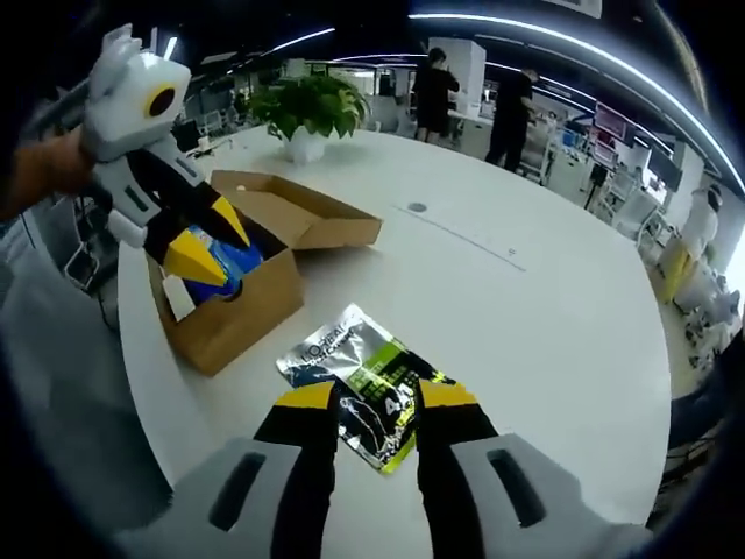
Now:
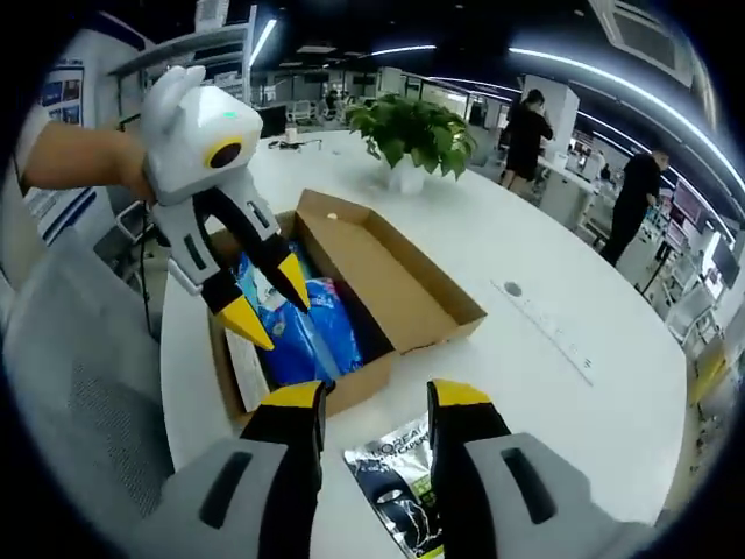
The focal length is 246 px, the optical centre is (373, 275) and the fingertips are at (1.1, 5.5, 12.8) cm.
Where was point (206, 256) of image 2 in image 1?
[147, 201]
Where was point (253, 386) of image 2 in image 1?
[183, 307]
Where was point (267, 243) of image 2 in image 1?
[197, 190]
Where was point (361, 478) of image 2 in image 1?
[298, 385]
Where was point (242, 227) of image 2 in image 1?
[173, 179]
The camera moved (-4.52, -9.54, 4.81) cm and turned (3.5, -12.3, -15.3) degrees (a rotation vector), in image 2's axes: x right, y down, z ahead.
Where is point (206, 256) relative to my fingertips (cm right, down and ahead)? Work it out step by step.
Match in image 1: (147, 201)
Lens distortion: too large to triangulate
Depth by eye ≈ 13.7 cm
Right of the camera ≈ -11.2 cm
Down from the camera ≈ -1.3 cm
Offset = (right, down, depth) - fingertips = (-11.2, -1.3, 13.7) - (1.1, 5.5, 12.8) = (-12.3, -6.8, 0.9) cm
Between the fingers? no
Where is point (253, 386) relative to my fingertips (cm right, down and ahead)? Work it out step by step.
Match in image 1: (183, 307)
Lens distortion: too large to triangulate
Depth by eye ≈ 18.7 cm
Right of the camera ≈ -10.9 cm
Down from the camera ≈ 10.0 cm
Offset = (right, down, depth) - fingertips = (-10.9, 10.0, 18.7) - (1.1, 5.5, 12.8) = (-12.0, 4.5, 5.9) cm
Between the fingers? no
